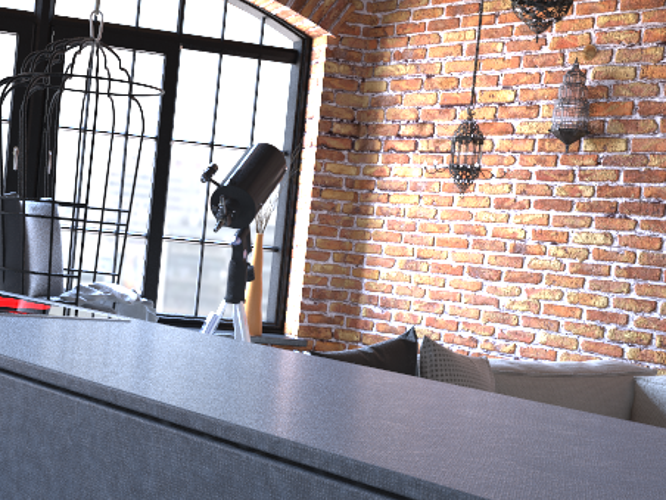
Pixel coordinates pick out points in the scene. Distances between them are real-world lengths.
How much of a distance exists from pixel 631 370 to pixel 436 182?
165 cm

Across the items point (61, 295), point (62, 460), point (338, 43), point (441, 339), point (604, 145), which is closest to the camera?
point (62, 460)

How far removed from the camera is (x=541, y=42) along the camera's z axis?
607 cm

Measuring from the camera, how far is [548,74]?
6.02m

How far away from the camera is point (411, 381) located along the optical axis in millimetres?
1846

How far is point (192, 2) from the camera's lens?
145 feet

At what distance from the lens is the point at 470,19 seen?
6420mm

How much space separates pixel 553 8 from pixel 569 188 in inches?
32.7

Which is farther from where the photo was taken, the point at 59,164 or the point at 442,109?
the point at 59,164

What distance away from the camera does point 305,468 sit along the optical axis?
1.16 meters

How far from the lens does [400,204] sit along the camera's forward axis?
22.0 feet

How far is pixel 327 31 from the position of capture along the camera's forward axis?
6845 mm

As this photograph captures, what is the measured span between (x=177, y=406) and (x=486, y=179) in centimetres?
487

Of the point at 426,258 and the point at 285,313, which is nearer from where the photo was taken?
the point at 426,258

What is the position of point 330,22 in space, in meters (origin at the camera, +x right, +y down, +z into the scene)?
(-0.02, -1.18, 6.85)

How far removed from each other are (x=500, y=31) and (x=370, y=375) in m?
4.62

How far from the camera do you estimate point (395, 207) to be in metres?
6.73

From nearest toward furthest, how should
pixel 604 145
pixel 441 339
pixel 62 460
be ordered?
pixel 62 460 → pixel 604 145 → pixel 441 339

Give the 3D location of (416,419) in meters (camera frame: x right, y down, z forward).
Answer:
(0.09, 0.18, 1.42)

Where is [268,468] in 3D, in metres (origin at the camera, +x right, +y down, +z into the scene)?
(-0.06, 0.20, 1.19)

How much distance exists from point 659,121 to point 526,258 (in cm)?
88

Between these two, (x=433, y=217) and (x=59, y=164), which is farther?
(x=59, y=164)

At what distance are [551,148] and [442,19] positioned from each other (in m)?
1.00
